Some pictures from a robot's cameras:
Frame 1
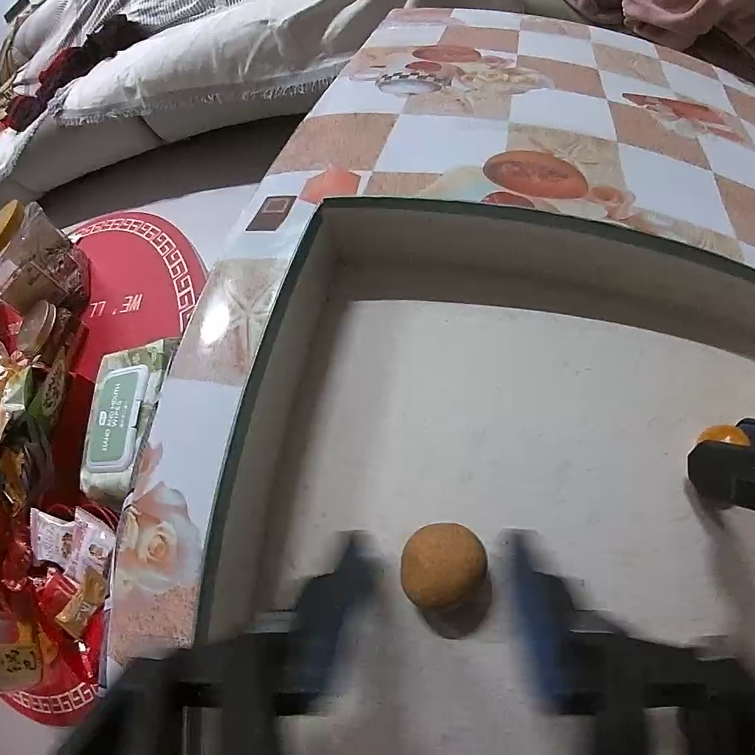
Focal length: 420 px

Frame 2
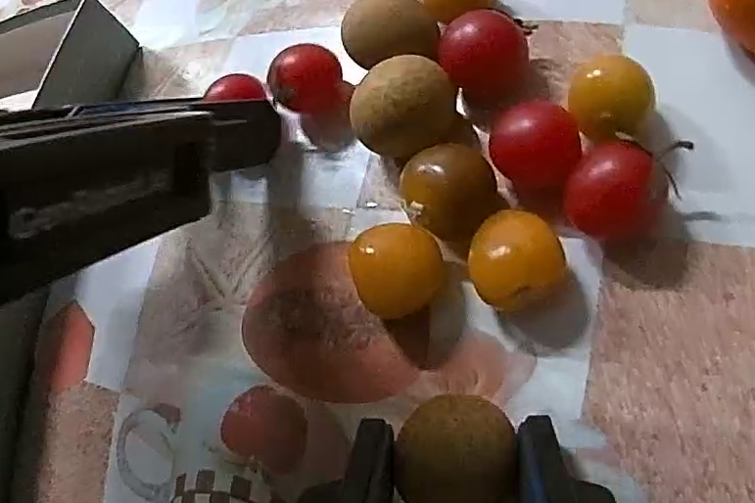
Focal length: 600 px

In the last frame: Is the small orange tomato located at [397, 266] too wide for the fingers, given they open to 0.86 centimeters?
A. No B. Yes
B.
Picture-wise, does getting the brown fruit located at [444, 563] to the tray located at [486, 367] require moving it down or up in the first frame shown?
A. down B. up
B.
